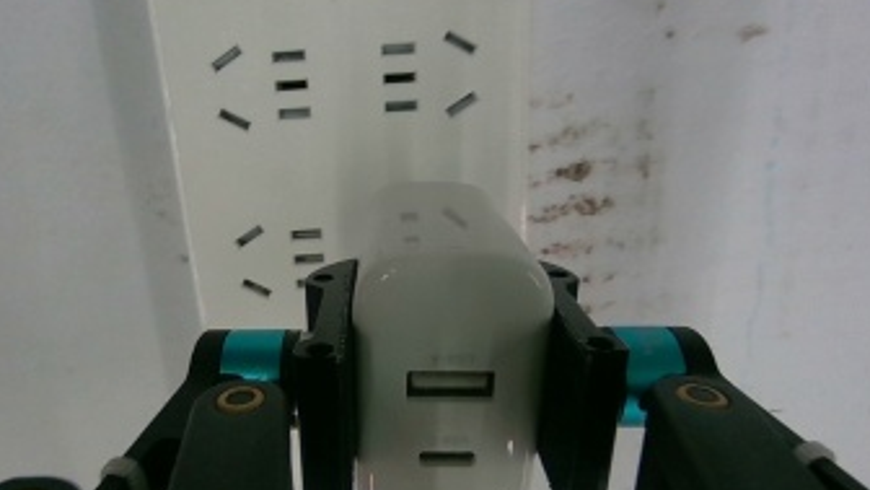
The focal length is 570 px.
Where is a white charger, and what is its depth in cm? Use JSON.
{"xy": [451, 304], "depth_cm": 8.0}
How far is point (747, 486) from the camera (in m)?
0.056
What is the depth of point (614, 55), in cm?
15.5
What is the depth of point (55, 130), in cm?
15.8
